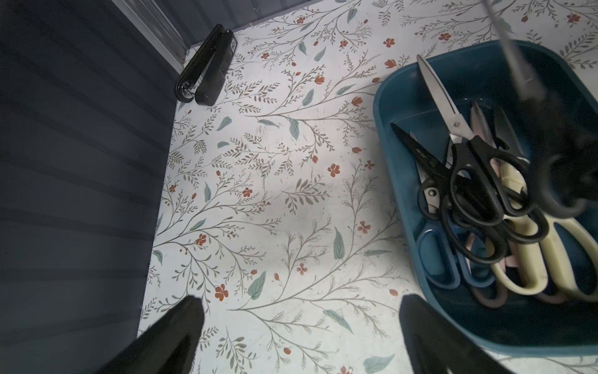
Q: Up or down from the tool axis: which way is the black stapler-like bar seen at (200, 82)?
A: In gripper coordinates, pointing straight at the black stapler-like bar seen at (200, 82) requires the gripper to move up.
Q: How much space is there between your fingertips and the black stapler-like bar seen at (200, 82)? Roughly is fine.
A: About 41 centimetres from the black stapler-like bar seen at (200, 82).
